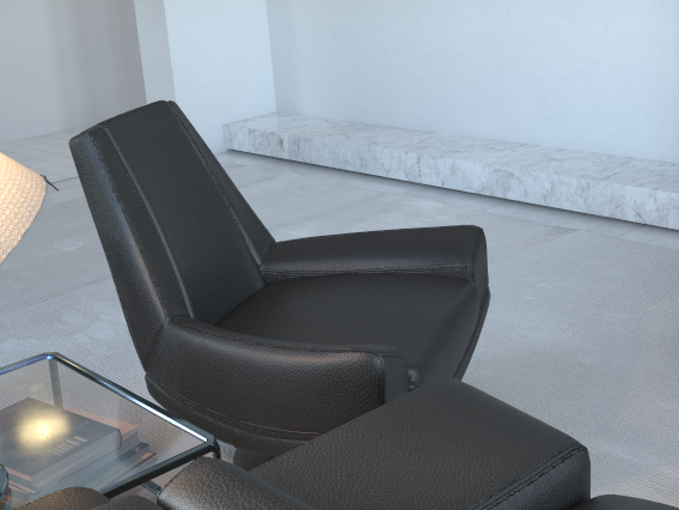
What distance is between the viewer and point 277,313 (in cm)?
240

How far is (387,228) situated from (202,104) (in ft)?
6.31

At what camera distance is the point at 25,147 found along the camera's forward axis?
21.1ft

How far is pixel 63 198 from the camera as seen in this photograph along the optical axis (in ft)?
16.8

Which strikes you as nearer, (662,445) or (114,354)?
(662,445)

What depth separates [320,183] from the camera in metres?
4.95

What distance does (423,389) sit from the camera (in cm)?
178

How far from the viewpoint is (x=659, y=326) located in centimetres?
304

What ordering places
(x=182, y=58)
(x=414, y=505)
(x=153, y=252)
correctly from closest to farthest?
(x=414, y=505)
(x=153, y=252)
(x=182, y=58)

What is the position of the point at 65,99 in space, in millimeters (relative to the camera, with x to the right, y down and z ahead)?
(-1801, -1015, 6884)

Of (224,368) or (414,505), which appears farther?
(224,368)

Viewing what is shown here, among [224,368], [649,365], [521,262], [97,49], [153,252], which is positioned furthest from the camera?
[97,49]

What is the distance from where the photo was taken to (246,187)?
4.97 metres

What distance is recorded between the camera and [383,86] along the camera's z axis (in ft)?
17.5

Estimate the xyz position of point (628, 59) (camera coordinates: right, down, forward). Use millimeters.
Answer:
(1158, -784, 4215)

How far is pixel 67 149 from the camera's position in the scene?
6.29 metres

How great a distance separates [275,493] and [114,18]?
631 centimetres

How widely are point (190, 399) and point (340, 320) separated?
0.36 m

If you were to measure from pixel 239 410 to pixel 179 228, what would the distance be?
50 cm

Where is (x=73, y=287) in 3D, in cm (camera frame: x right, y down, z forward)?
(-94, 12, 376)

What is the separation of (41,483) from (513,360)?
1.55 meters

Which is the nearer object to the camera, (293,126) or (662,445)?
(662,445)

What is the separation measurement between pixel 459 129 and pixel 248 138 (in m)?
1.24
